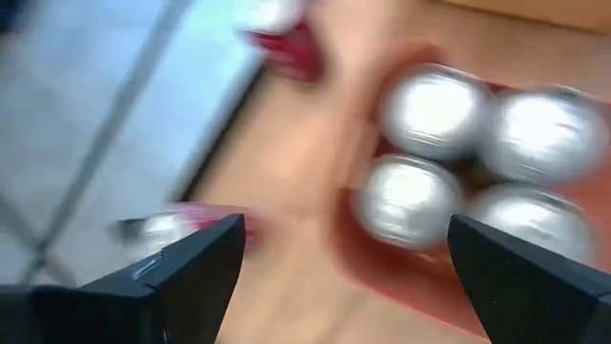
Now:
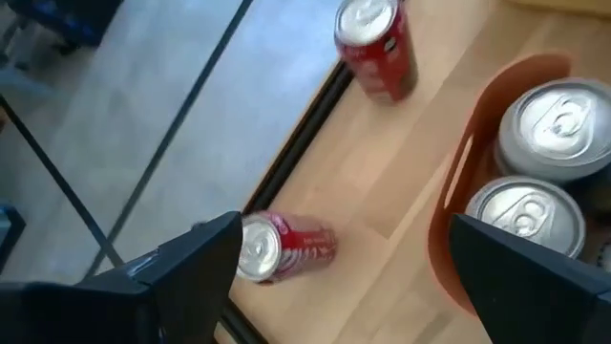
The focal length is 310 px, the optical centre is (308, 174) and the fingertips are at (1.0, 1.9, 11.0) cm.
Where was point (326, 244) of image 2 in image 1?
[251, 232]
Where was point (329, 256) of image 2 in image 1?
[255, 244]
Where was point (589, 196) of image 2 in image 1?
[470, 173]
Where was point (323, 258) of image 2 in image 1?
[250, 245]
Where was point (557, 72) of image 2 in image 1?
[424, 58]
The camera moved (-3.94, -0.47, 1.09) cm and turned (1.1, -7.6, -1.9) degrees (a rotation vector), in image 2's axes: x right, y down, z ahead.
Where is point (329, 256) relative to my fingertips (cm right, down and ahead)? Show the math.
In image 1: (255, 244)
Lens distortion: small
Without the rotation = (255, 244) rotated by (-1.1, 7.6, 1.9) degrees = (294, 248)
Shift in x = 294 - 329 = -35 px
Pixels from centre = 294 - 308 = -14 px
Depth = (focal length × move right - pixels from centre × move ahead) / shift = (310 × (-3.94) - (-14) × 1.09) / (-35) = (-1221.4 - (-15.26)) / (-35) = -1206.14 / (-35) = 34.5 cm
Right of the camera = (x - centre x) × depth / focal length = (329 - 308) × 34.5 / 310 = 2.3 cm
Down from the camera = (y - centre y) × depth / focal length = (256 - 174) × 34.5 / 310 = 9.1 cm
Offset = (right, down, depth) - fingertips = (2.3, 9.1, 34.5) - (1.0, 1.9, 11.0) = (1.3, 7.2, 23.5) cm
Would closing now pinch that exact spot? no
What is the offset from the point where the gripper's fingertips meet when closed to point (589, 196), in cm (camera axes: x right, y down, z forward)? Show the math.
In image 1: (470, 173)
Lens distortion: small
Without the rotation = (470, 173) rotated by (-1.1, 7.6, 1.9) degrees = (526, 186)
Shift in x = 526 - 589 = -63 px
Pixels from centre = 526 - 308 = 218 px
Depth = (focal length × move right - pixels from centre × move ahead) / shift = (310 × (-3.94) - 218 × 1.09) / (-63) = (-1221.4 - 237.62) / (-63) = -1459.02 / (-63) = 23.2 cm
Right of the camera ≈ 21.4 cm
Down from the camera ≈ 1.6 cm
Offset = (right, down, depth) - fingertips = (21.4, 1.6, 23.2) - (1.0, 1.9, 11.0) = (20.4, -0.3, 12.2) cm
Would closing now pinch that exact spot? no
